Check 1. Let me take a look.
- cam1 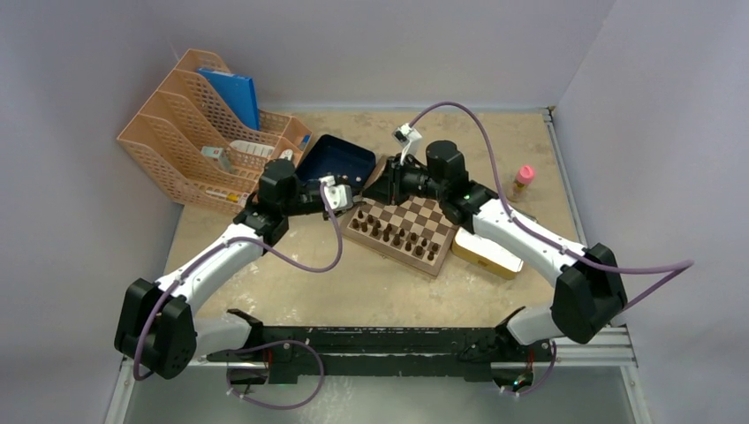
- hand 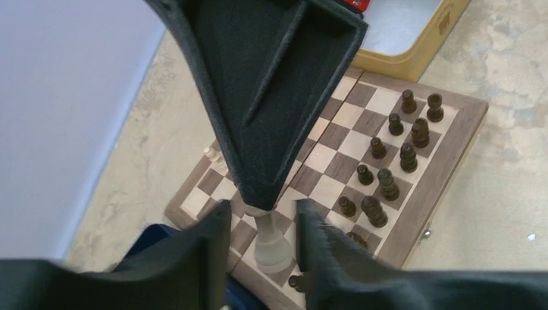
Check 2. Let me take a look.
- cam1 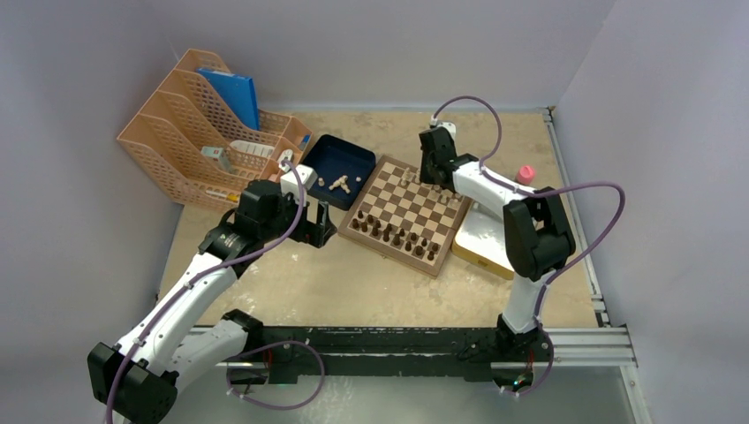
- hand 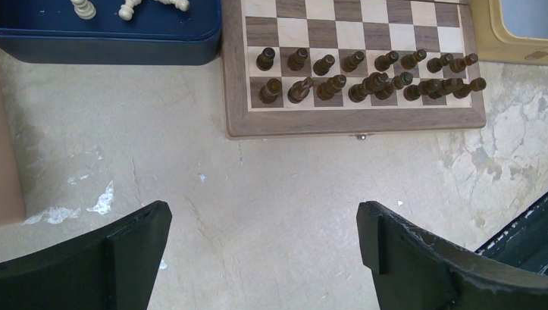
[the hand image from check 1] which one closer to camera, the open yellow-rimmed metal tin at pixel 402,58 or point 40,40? open yellow-rimmed metal tin at pixel 402,58
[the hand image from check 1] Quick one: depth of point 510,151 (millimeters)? 312
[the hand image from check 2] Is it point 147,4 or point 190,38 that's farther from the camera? point 147,4
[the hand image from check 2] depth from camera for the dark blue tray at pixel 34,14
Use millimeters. 293
